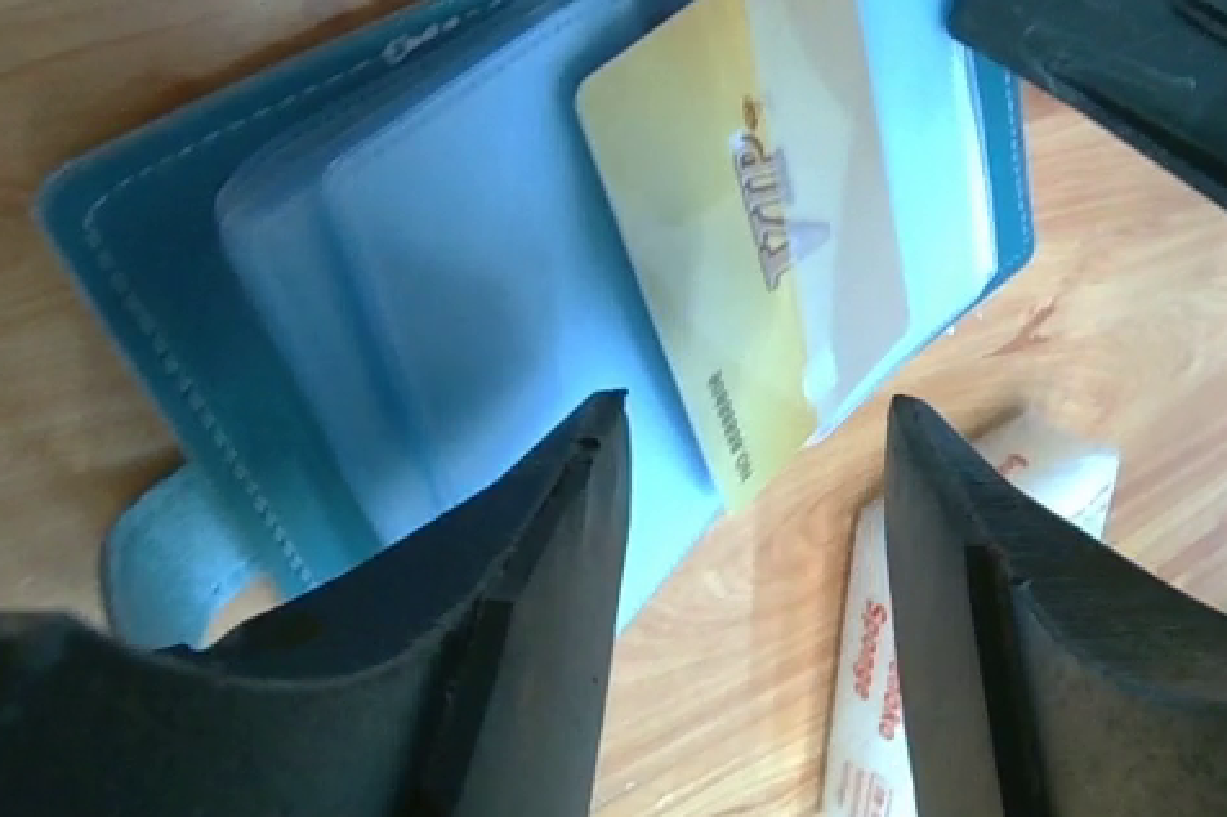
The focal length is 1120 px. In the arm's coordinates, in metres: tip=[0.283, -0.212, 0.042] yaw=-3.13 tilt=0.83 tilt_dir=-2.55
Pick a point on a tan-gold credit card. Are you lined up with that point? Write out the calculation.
Tan-gold credit card: at (725, 112)
Going straight down, the gripper lands at: (662, 356)
Gap right in the image ~ 0.014 m
Gap up in the image ~ 0.034 m
Image right, in the arm's axes = (cos(yaw), sin(yaw)) = (cos(-3.13), sin(-3.13)) = (-1.000, -0.012)
Image up, in the arm's axes = (-sin(yaw), cos(yaw)) = (0.012, -1.000)
Move = gap right * image right + gap up * image up = 0.014 * (-1.000, -0.012) + 0.034 * (0.012, -1.000) = (-0.014, -0.034) m
Goal = tip + move = (0.283, -0.212) + (-0.014, -0.034) = (0.269, -0.246) m
Distance to move = sqrt((-0.014)**2 + (-0.034)**2) = 0.037 m
Lined up (within 0.02 m)? 0.037 >= 0.02, so no
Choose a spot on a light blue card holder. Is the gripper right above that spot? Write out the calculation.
Light blue card holder: at (483, 279)
Going straight down, the gripper lands at: (662, 356)
Gap right in the image ~ -0.026 m
Gap up in the image ~ 0.020 m
Image right, in the arm's axes = (cos(yaw), sin(yaw)) = (cos(-3.13), sin(-3.13)) = (-1.000, -0.012)
Image up, in the arm's axes = (-sin(yaw), cos(yaw)) = (0.012, -1.000)
Move = gap right * image right + gap up * image up = -0.026 * (-1.000, -0.012) + 0.020 * (0.012, -1.000) = (0.026, -0.020) m
Goal = tip + move = (0.283, -0.212) + (0.026, -0.020) = (0.309, -0.232) m
Distance to move = sqrt(0.026**2 + (-0.020)**2) = 0.033 m
Lined up (within 0.02 m)? 0.033 >= 0.02, so no
